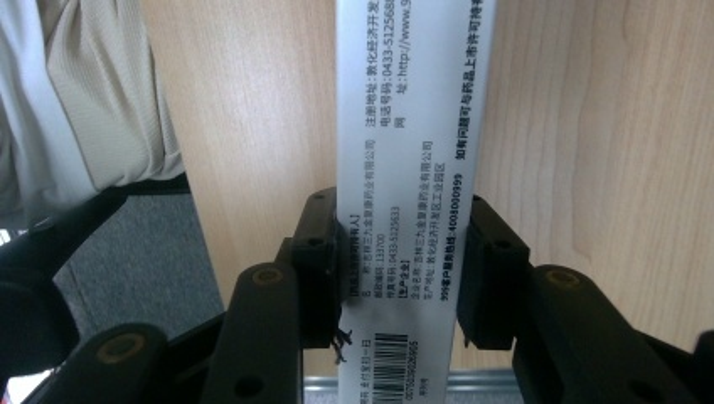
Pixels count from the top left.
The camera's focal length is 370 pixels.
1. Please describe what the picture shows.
A black gripper holds a long white box printed with Chinese text and a barcode above a light wood-grain surface, with part of a person's clothing visible at the upper left.
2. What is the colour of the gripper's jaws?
Black
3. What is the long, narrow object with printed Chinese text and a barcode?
A medicine box
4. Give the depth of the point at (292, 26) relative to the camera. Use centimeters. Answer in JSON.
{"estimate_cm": 19.5}
